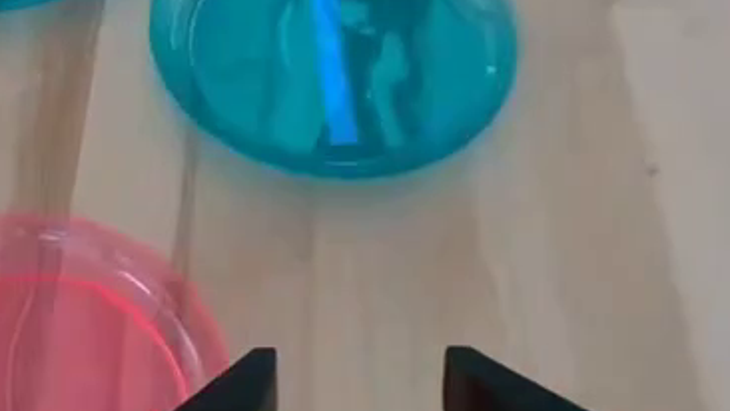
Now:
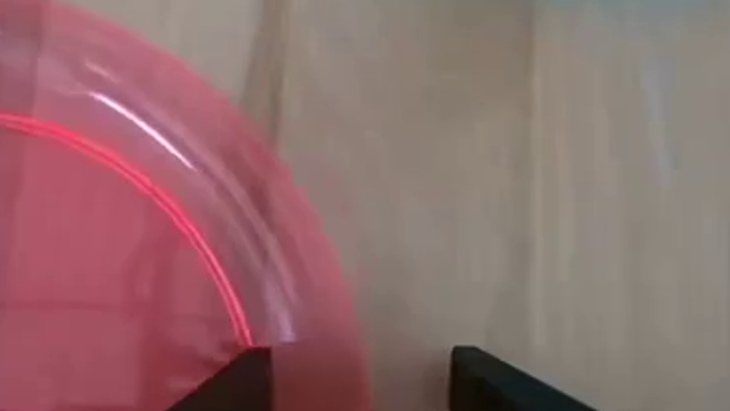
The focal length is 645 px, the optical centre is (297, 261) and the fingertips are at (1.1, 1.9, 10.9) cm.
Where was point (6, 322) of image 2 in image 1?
[46, 379]
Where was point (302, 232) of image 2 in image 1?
[204, 326]
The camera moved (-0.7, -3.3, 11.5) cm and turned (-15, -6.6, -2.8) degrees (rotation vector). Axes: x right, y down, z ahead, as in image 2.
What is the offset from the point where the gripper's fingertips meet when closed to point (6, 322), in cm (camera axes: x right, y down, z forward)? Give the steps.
Match in image 1: (46, 379)
Lens distortion: small
With the camera's turn undone = (46, 379) rotated by (15, 6.6, 2.8) degrees = (130, 197)
Shift in y = 197 - 322 = -125 px
Pixels from centre = 197 - 261 = -64 px
Depth = (focal length * move down - pixels from centre * move ahead) / shift = (645 * (-3.3) - (-64) * 11.5) / (-125) = (-2128.5 - (-736)) / (-125) = -1392.5 / (-125) = 11.1 cm
Right of the camera = (x - centre x) * depth / focal length = (6 - 297) * 11.1 / 645 = -5.0 cm
Down from the camera = (y - centre y) * depth / focal length = (322 - 261) * 11.1 / 645 = 1.0 cm
Offset = (right, down, depth) - fingertips = (-5.0, 1.0, 11.1) - (1.1, 1.9, 10.9) = (-6.1, -0.9, 0.2) cm
Between the fingers? no
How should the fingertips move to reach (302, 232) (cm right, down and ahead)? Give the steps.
Match in image 1: (204, 326)
Lens distortion: small
With the camera's turn undone = (204, 326) rotated by (15, 6.6, 2.8) degrees = (280, 153)
Shift in y = 153 - 232 = -79 px
Pixels from centre = 153 - 261 = -108 px
Depth = (focal length * move down - pixels from centre * move ahead) / shift = (645 * (-3.3) - (-108) * 11.5) / (-79) = (-2128.5 - (-1242)) / (-79) = -886.5 / (-79) = 11.2 cm
Right of the camera = (x - centre x) * depth / focal length = (302 - 297) * 11.2 / 645 = 0.1 cm
Down from the camera = (y - centre y) * depth / focal length = (232 - 261) * 11.2 / 645 = -0.5 cm
Offset = (right, down, depth) - fingertips = (0.1, -0.5, 11.2) - (1.1, 1.9, 10.9) = (-1.0, -2.4, 0.3) cm
Between the fingers? no
